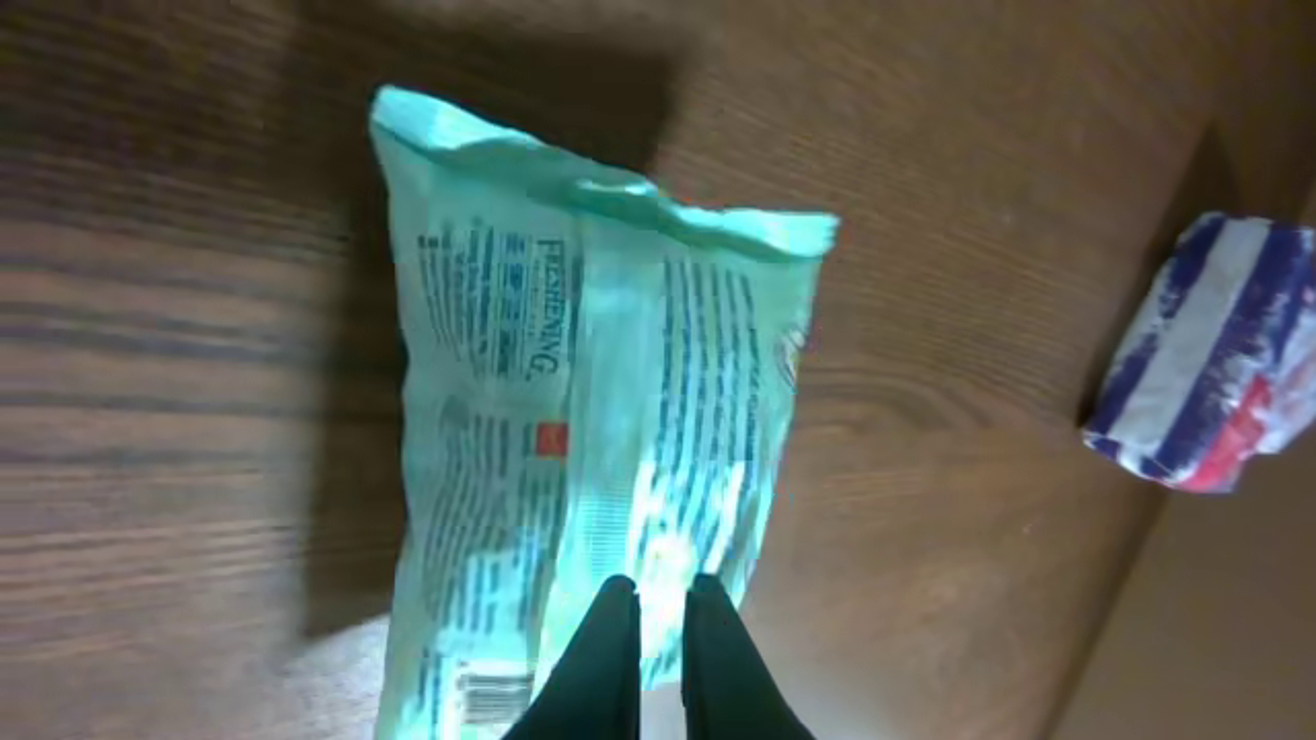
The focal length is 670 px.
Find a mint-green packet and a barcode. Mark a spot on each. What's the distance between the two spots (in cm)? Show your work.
Mint-green packet: at (597, 371), depth ≈ 11.0 cm
Barcode: at (488, 697), depth ≈ 11.4 cm
Gap across the image ≈ 5.9 cm
Depth gap = 11.4 - 11.0 = 0.4 cm
Total distance = √(gap across the image² + depth gap²) = √(5.9² + 0.4²) = 5.9 cm
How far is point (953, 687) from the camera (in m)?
0.38
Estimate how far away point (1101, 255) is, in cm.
31.0
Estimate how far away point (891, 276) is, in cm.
21.5
